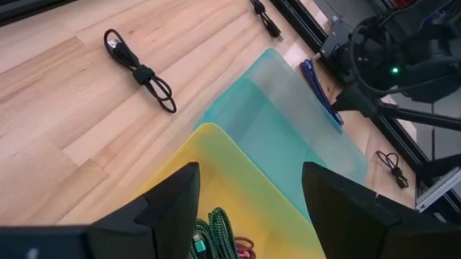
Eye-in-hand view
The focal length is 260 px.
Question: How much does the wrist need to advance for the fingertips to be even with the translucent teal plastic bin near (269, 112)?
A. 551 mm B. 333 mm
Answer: B. 333 mm

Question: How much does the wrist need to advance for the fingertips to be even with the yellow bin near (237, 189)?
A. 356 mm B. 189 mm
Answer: B. 189 mm

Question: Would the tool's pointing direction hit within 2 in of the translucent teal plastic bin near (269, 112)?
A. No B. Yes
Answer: A. No

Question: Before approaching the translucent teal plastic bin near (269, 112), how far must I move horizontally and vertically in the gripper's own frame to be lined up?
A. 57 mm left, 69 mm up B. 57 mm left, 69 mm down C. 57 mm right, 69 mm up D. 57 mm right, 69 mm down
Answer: D. 57 mm right, 69 mm down

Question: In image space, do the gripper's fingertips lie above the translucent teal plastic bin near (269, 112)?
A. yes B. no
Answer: B. no

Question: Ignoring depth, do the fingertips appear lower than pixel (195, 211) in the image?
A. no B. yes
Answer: A. no

